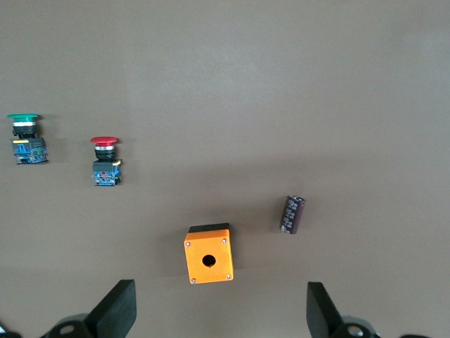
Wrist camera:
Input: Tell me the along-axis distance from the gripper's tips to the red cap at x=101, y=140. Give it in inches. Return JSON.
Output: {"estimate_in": 12.1}
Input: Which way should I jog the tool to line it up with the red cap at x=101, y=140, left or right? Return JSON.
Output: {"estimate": "left"}
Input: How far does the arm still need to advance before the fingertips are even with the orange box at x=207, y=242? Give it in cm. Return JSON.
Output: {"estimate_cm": 29.8}
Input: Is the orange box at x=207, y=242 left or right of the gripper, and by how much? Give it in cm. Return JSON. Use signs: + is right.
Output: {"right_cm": -4.4}
